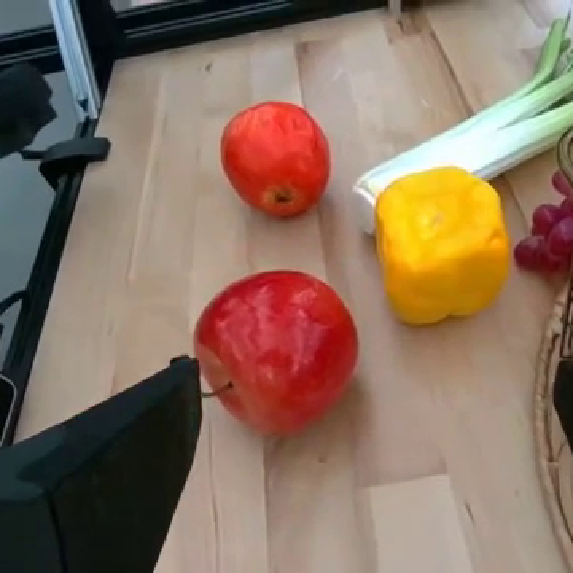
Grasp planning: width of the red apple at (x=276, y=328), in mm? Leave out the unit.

74

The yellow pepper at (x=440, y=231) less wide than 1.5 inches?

No.

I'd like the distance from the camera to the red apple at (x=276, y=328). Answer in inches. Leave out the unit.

9.4

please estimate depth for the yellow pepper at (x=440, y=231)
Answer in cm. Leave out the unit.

25.6

